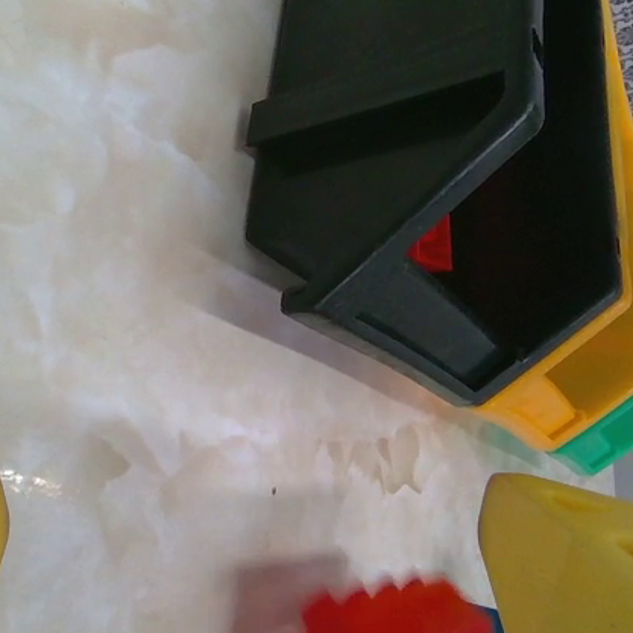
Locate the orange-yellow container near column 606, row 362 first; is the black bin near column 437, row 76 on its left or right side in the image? left
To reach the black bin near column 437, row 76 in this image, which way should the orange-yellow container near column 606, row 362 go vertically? up
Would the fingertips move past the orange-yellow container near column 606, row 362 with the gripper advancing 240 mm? Yep.
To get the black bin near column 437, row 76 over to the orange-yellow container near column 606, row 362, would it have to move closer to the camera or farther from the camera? farther
